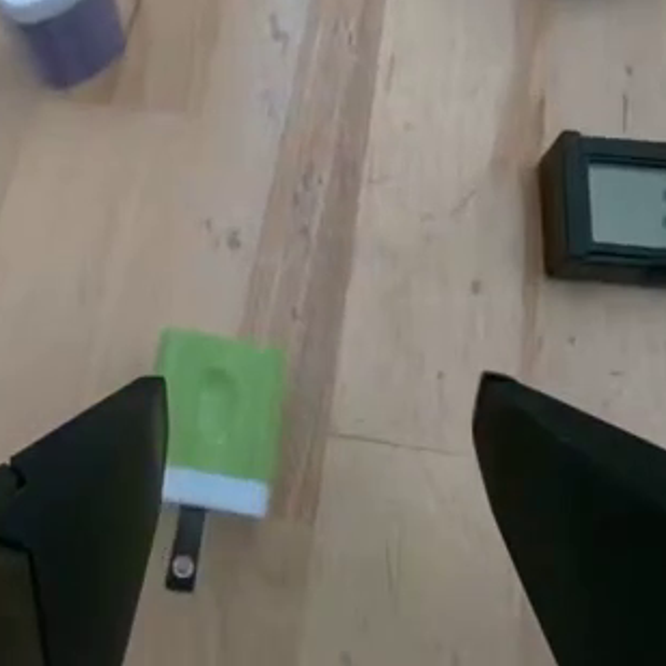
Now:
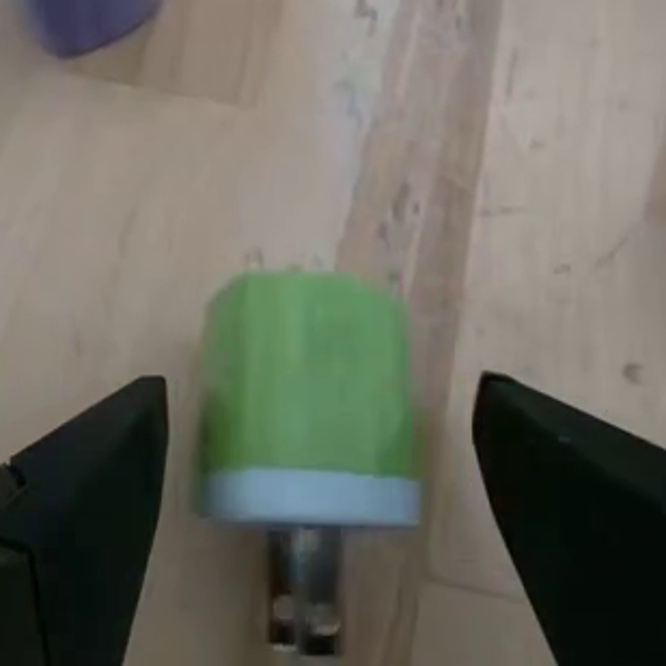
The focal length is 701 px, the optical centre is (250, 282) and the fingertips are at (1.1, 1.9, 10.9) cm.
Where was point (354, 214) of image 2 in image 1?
[274, 189]
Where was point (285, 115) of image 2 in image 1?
[222, 120]
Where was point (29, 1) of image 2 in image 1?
[28, 51]
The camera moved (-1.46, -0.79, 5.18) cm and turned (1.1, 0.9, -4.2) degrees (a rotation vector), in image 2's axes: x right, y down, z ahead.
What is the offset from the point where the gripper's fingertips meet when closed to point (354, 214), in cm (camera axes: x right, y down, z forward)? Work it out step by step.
Match in image 1: (274, 189)
Lens distortion: small
With the camera's turn undone = (274, 189) rotated by (-1.1, -0.9, 4.2) degrees = (269, 204)
Shift in x = 269 − 354 = -85 px
Pixels from centre = 269 − 250 = 19 px
Depth = (focal length × move right − pixels from centre × move ahead) ÷ shift = (701 × (-1.46) − 19 × 5.18) ÷ (-85) = (-1023.46 − 98.42) ÷ (-85) = -1121.88 ÷ (-85) = 13.2 cm
Right of the camera = (x − centre x) × depth ÷ focal length = (354 − 250) × 13.2 ÷ 701 = 2.0 cm
Down from the camera = (y − centre y) × depth ÷ focal length = (214 − 282) × 13.2 ÷ 701 = -1.3 cm
From the fingertips = (right, down, depth) − fingertips = (2.0, -1.3, 13.2) − (1.1, 1.9, 10.9) = (0.9, -3.2, 2.3) cm
Is that point where the fingertips would close? no
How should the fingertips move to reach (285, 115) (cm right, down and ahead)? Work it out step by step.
Match in image 1: (222, 120)
Lens distortion: small
With the camera's turn undone = (222, 120) rotated by (-1.1, -0.9, 4.2) degrees = (223, 132)
Shift in x = 223 − 285 = -62 px
Pixels from centre = 223 − 250 = -27 px
Depth = (focal length × move right − pixels from centre × move ahead) ÷ shift = (701 × (-1.46) − (-27) × 5.18) ÷ (-62) = (-1023.46 − (-139.86)) ÷ (-62) = -883.6 ÷ (-62) = 14.3 cm
Right of the camera = (x − centre x) × depth ÷ focal length = (285 − 250) × 14.3 ÷ 701 = 0.7 cm
Down from the camera = (y − centre y) × depth ÷ focal length = (115 − 282) × 14.3 ÷ 701 = -3.4 cm
From the fingertips = (right, down, depth) − fingertips = (0.7, -3.4, 14.3) − (1.1, 1.9, 10.9) = (-0.4, -5.3, 3.4) cm
Is that point where the fingertips would close? no
